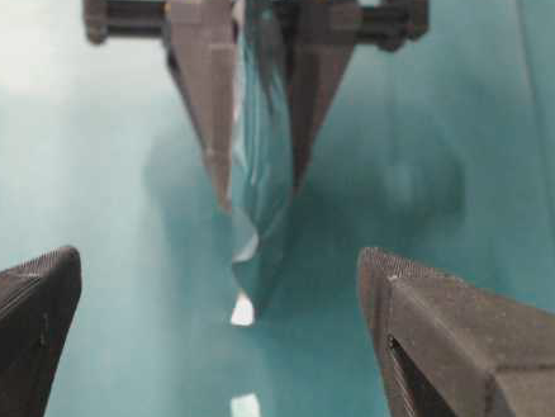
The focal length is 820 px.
Q: The bag near (260, 151) is how far from pixel (374, 183), in millimetres?
A: 188
Q: Pixel (136, 379) is how far from pixel (60, 195), in millimetres?
A: 103
Q: Pixel (39, 208) is how far from pixel (134, 340), in millimetres?
A: 85
Q: Pixel (413, 235) is how far from pixel (185, 181), in millimetres?
A: 118
Q: What's the range from the camera to the bag near (260, 151), in millimetres?
A: 247
Q: How far off is pixel (413, 235) from whoever took this picture, in millimetres?
A: 415
